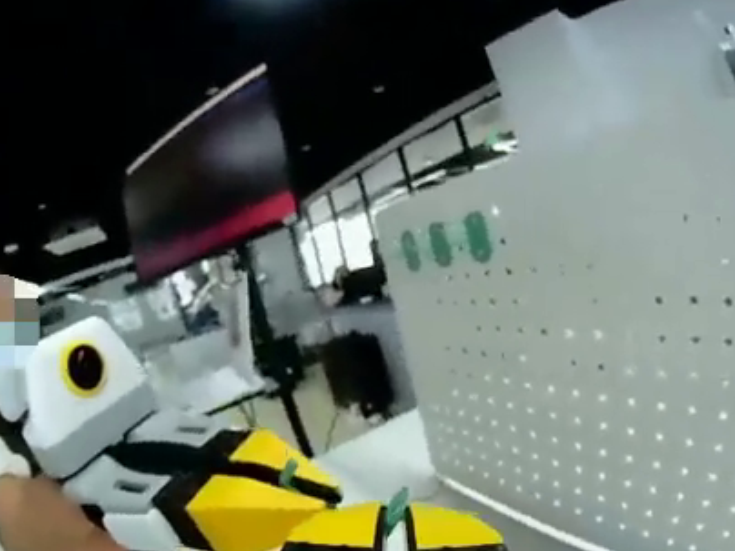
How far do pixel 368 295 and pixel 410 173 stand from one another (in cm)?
227.6

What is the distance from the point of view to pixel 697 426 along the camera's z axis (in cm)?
17.3

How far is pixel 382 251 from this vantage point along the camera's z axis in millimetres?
467

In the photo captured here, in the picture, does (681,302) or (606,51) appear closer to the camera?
(681,302)

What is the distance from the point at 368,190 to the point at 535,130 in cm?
292.7

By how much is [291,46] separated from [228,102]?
210.3cm

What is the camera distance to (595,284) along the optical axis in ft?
0.781

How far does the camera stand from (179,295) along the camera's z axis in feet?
15.770

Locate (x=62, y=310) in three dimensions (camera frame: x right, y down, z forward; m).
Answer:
(-4.354, 0.313, 4.217)

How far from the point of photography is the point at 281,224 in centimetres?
71.2

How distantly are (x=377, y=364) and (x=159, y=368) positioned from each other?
3.015 metres

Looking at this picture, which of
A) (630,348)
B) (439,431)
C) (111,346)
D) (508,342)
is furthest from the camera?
(439,431)

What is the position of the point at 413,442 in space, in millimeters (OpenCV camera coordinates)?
(76, 281, 603)

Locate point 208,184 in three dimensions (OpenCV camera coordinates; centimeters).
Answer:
(-34.7, -20.5, 77.8)

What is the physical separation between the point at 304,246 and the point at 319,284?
2.015ft

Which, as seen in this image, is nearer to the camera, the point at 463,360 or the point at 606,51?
the point at 463,360

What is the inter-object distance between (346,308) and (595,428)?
2860mm

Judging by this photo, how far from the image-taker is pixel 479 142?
3.820 metres

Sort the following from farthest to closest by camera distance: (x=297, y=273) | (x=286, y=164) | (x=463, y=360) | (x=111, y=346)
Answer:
(x=297, y=273) → (x=286, y=164) → (x=463, y=360) → (x=111, y=346)

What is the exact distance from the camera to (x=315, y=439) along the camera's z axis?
253.1 cm

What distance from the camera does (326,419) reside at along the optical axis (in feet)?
9.399

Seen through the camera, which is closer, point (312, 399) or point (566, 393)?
point (566, 393)

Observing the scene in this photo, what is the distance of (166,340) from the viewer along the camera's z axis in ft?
15.451
